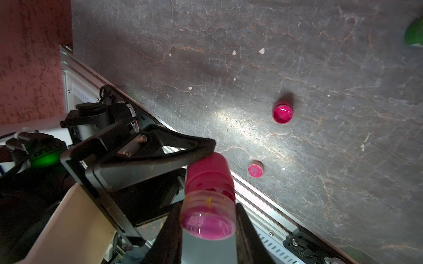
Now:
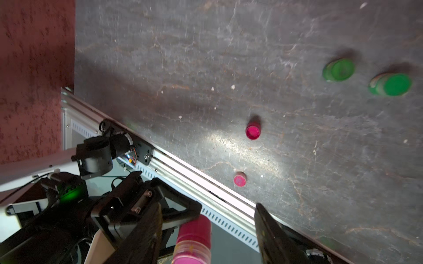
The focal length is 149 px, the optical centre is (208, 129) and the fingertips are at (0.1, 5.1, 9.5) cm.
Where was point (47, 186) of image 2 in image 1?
[14, 147]
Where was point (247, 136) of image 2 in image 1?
[273, 119]
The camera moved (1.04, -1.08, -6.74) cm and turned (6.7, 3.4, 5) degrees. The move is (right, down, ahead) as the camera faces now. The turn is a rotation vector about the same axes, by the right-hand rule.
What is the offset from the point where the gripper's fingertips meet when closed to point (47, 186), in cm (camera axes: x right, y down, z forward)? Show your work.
Match in image 1: (14, 147)
Lens distortion: small
Without the rotation = (14, 147) rotated by (-6.7, -3.4, -5) degrees = (-15, 187)
Shift in x = -15 - 47 = -62 px
Pixels from centre = -15 - 208 = -223 px
Depth = (focal length · move right - pixels from centre · move ahead) / shift = (149 · 1.04 - (-223) · (-6.74)) / (-62) = (154.96 - 1503.02) / (-62) = -1348.06 / (-62) = 21.7 cm
Right of the camera ≈ -23.6 cm
Down from the camera ≈ 7.8 cm
From the fingertips = (right, down, depth) - fingertips = (-23.6, 7.8, 21.7) - (0.1, 5.1, 9.5) = (-23.7, 2.7, 12.2) cm
If I closed now, would that point be between the fingertips? no
